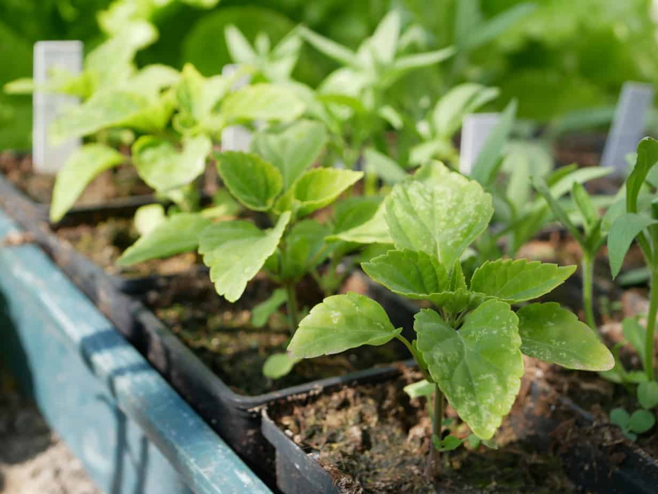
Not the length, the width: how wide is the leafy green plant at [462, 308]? ~9.6 cm
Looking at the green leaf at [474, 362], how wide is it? ~3.6 cm
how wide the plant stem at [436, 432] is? ~0.3 cm
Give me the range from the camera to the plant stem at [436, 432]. ~41.6 cm
